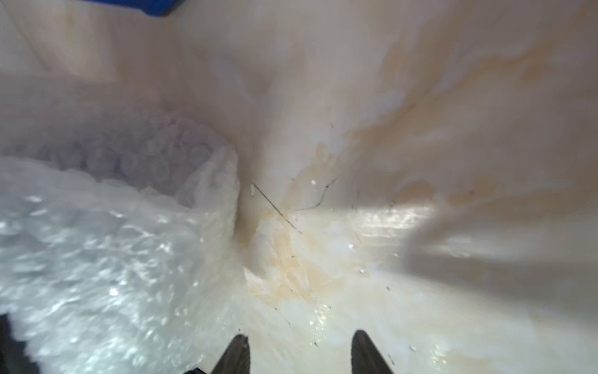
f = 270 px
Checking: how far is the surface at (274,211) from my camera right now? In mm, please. The depth is 140 mm.
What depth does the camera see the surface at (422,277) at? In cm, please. Maybe 10.2 cm.
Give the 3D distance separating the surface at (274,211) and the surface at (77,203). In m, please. The distance is about 0.079 m.
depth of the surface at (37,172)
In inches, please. Looks like 3.3 in.
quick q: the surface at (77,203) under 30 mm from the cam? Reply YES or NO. NO
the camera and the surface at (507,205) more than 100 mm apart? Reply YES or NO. NO
